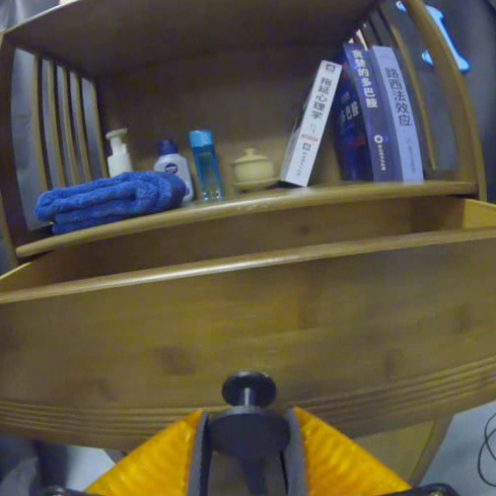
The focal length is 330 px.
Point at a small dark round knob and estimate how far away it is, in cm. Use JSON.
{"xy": [250, 386], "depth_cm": 14.6}
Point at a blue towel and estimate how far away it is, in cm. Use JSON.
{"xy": [137, 194], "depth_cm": 35.0}
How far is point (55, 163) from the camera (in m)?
0.412
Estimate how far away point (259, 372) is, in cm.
14.7
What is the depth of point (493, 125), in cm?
58.2
